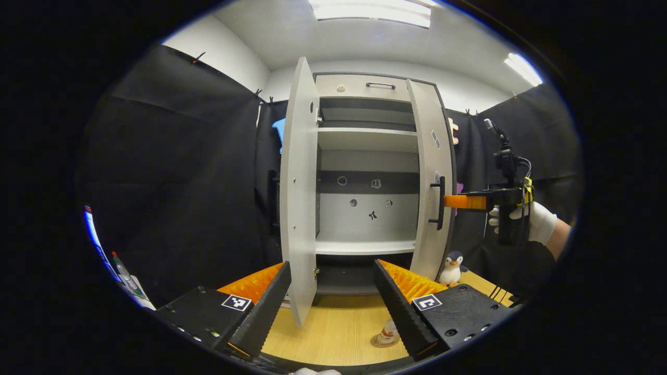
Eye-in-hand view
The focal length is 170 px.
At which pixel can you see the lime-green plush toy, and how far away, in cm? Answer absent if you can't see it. absent
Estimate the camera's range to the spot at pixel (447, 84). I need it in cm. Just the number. 128.2
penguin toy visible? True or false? true
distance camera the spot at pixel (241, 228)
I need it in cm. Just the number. 91.4
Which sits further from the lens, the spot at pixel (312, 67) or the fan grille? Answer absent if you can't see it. absent
